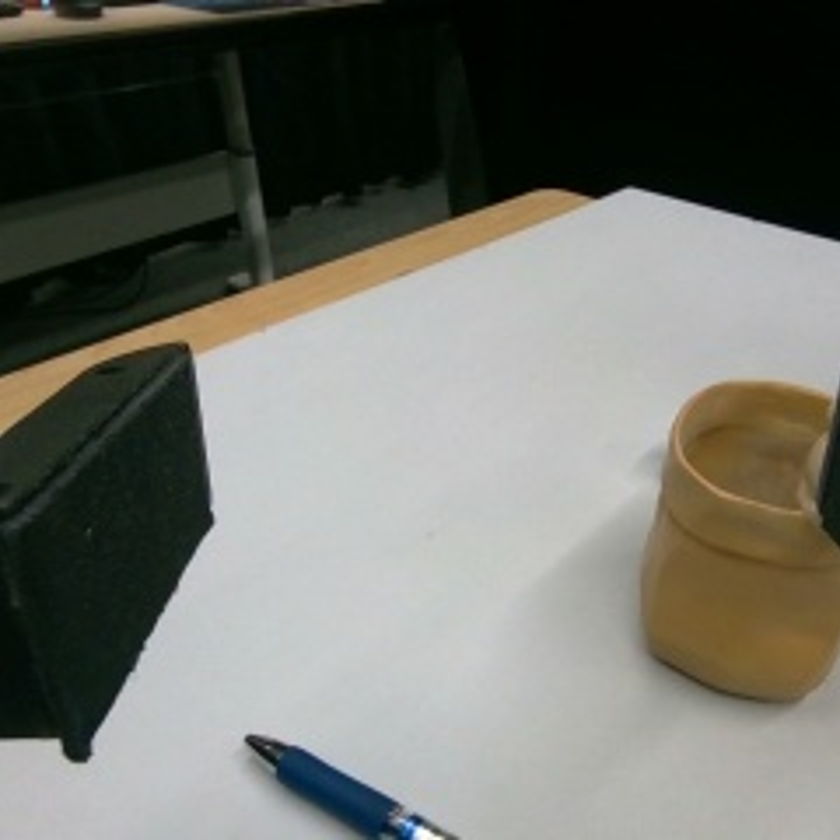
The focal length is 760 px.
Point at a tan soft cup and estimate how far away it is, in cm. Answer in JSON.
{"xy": [754, 582], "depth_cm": 22.8}
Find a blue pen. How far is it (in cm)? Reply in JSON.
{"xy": [351, 799], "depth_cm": 21.8}
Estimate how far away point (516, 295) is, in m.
0.51
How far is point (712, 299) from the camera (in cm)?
50.6
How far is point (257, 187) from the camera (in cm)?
180.2
